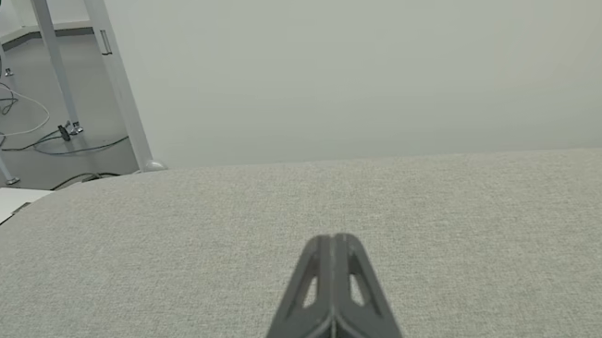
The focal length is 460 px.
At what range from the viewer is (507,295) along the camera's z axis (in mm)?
275

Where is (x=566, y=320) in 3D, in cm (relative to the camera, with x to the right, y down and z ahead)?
(15.8, 9.0, 25.2)

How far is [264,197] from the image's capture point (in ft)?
1.366

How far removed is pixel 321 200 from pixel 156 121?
1.469 feet

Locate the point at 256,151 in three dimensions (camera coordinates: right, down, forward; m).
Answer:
(-0.072, -0.028, 0.757)

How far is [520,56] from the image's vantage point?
24.92 inches

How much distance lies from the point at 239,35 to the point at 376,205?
38.9 cm

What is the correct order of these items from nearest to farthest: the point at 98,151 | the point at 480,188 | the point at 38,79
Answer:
the point at 480,188 < the point at 98,151 < the point at 38,79

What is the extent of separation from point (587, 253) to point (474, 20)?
0.411 m

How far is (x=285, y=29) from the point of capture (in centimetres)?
65.2

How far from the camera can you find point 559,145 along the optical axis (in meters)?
0.689

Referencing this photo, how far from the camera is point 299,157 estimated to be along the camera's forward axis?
75.2 cm

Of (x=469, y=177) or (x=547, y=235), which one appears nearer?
(x=547, y=235)

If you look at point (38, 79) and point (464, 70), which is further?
point (38, 79)

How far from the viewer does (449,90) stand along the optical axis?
26.36 inches

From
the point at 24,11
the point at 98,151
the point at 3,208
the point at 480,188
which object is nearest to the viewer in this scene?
the point at 480,188

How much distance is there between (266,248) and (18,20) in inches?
121.60

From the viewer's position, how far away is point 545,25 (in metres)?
0.611

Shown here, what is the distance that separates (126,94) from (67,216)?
34.0 cm

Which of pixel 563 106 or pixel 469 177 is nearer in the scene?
pixel 469 177

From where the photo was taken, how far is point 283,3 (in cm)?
63.7

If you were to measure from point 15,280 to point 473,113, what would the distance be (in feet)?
2.002

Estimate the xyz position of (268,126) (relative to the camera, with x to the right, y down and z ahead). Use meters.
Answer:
(-0.050, -0.068, 0.732)
